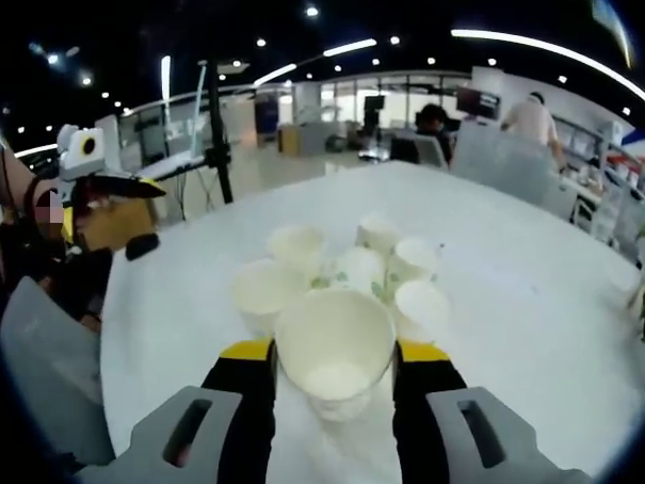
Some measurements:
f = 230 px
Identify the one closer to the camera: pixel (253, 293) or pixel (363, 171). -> Pixel (253, 293).
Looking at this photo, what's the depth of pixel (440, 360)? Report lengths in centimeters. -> ~7.5 cm.
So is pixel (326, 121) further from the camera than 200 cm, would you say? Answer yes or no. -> Yes.
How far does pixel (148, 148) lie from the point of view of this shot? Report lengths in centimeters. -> ~409.3 cm.
